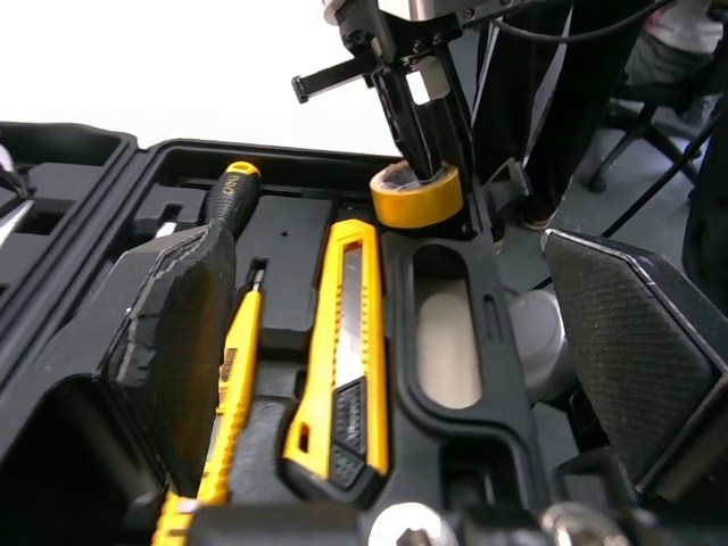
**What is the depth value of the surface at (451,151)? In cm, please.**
About 22.6 centimeters

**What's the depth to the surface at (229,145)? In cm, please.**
About 26.4 centimeters

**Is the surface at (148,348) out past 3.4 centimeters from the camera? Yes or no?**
Yes

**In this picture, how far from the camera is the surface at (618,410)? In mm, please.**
About 75 millimeters

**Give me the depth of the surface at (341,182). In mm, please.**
About 268 millimeters

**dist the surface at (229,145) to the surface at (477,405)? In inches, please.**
About 7.9 inches

